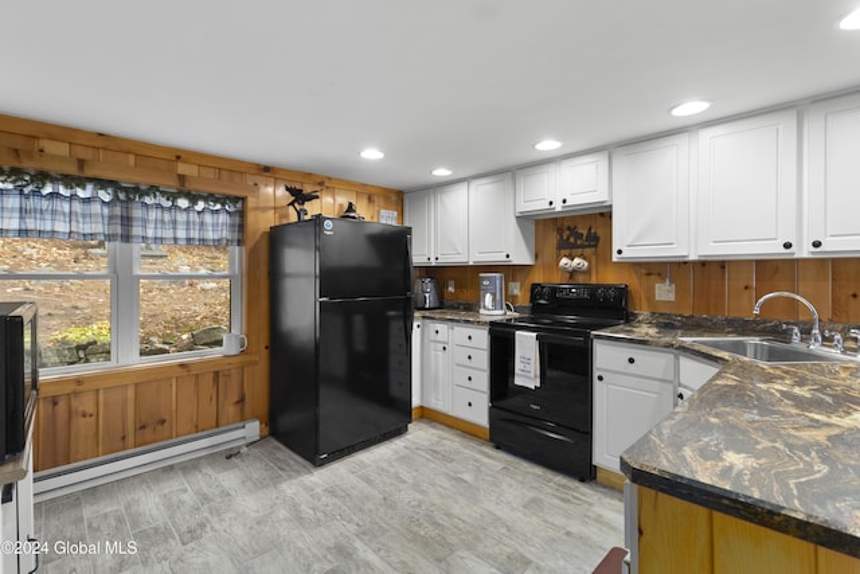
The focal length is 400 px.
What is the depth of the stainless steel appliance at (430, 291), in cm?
400.4
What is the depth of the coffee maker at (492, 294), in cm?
351.6
